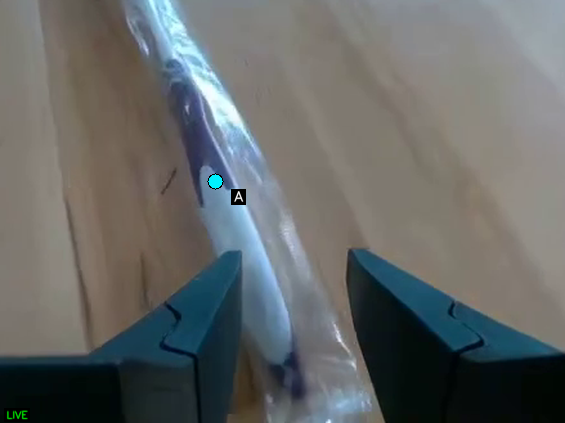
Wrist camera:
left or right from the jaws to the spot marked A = left
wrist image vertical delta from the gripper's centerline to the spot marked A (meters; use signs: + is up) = 0.012
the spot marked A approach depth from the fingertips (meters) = 0.032
